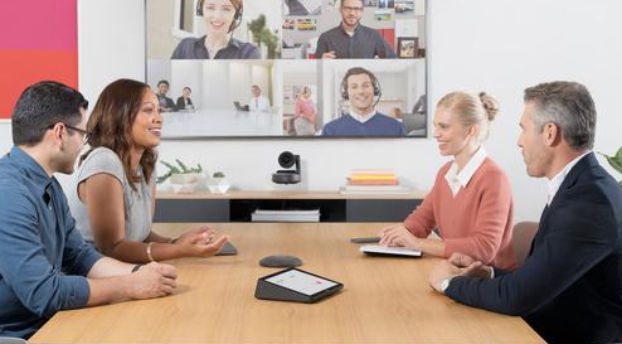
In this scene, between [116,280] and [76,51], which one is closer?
[116,280]

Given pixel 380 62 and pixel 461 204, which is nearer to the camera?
pixel 461 204

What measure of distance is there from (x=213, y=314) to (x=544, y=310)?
3.09ft

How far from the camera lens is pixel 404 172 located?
510 cm

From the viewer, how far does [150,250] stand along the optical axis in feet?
9.51

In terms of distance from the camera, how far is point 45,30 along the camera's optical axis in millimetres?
4938

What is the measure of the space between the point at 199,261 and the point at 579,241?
1.29 m

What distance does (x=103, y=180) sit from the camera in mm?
2851

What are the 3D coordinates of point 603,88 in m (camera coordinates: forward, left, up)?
(5.05, -1.75, 0.50)

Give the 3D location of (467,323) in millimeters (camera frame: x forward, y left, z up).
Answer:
(2069, -386, -372)

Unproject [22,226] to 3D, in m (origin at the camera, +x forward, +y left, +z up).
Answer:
(2.23, 0.77, -0.14)

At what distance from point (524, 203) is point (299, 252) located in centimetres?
247

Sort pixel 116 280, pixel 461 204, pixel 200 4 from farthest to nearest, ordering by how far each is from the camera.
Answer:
pixel 200 4 → pixel 461 204 → pixel 116 280

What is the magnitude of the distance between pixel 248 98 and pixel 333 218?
0.89 m

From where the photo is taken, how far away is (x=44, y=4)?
493 cm

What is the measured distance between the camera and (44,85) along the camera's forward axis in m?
2.50

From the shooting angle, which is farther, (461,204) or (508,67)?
(508,67)

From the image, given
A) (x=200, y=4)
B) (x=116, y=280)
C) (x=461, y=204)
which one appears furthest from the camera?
(x=200, y=4)

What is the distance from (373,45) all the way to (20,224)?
10.3 ft

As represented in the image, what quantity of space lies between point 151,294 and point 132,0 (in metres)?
3.07

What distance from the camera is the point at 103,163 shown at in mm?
2885

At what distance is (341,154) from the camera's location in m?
5.10

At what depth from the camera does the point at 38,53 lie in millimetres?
4939
